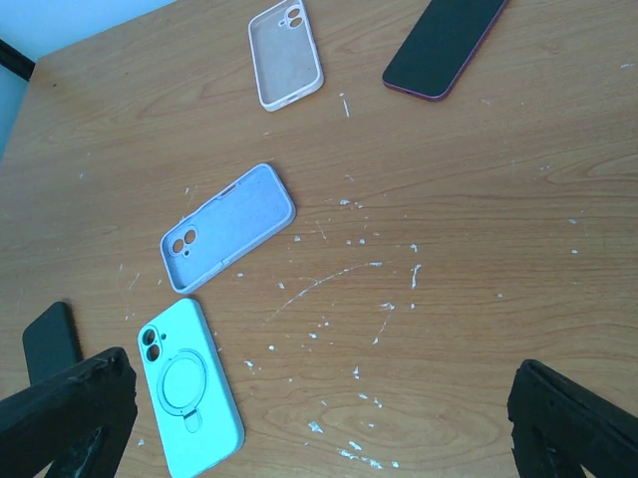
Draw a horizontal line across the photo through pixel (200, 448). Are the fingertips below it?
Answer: no
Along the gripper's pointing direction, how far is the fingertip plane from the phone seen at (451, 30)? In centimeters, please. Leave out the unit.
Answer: 35.4
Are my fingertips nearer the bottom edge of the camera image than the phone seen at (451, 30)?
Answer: yes
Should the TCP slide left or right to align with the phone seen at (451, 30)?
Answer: right
